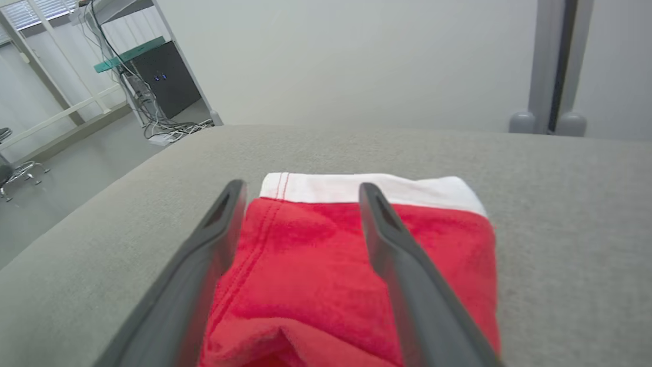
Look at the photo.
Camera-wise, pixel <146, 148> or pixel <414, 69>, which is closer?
pixel <414, 69>
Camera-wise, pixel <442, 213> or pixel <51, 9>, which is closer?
pixel <442, 213>
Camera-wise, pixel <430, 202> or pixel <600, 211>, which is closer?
pixel <430, 202>
